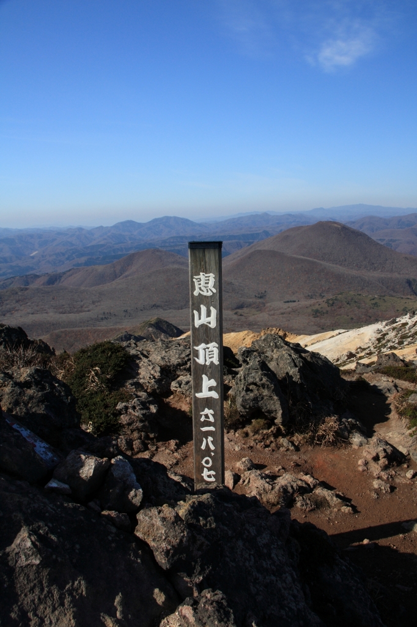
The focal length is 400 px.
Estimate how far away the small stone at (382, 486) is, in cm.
687.5
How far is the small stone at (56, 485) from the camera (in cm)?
337.3
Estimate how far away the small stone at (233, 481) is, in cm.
693.8
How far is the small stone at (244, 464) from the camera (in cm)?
741.4
